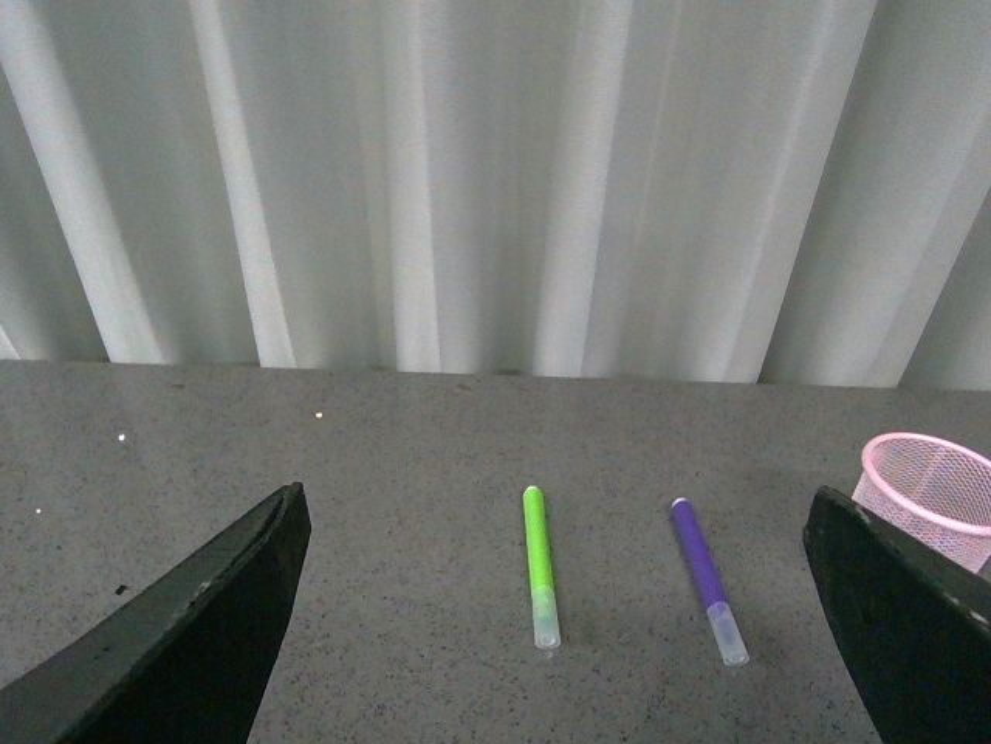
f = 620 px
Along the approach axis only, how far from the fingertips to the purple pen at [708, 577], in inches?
About 8.6 inches
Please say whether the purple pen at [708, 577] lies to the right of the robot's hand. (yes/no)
Yes
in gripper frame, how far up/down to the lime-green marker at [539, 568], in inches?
9.9 inches down
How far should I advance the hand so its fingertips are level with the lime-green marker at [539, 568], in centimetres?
About 22.3 centimetres
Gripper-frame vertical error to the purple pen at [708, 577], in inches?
10.1 inches down
